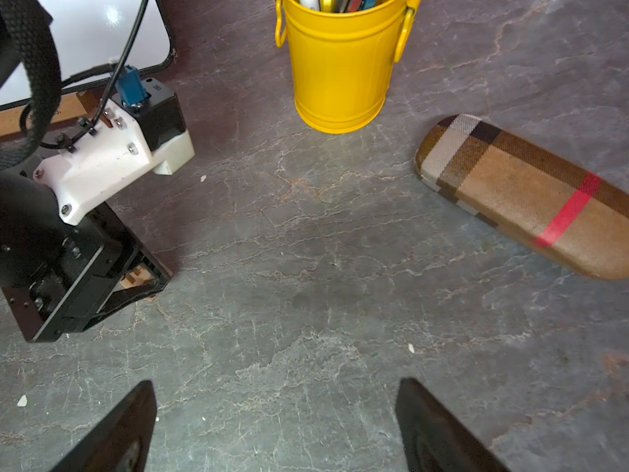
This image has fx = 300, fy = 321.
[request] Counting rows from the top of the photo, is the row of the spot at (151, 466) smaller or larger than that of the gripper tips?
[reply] larger
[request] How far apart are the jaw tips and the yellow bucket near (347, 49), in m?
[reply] approx. 0.216 metres
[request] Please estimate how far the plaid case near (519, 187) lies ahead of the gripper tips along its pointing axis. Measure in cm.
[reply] approx. 14.5 centimetres
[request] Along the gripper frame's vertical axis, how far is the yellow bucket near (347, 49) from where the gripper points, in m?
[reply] up by 0.100 metres
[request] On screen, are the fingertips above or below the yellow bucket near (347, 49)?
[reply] below
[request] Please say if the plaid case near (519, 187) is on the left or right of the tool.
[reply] right
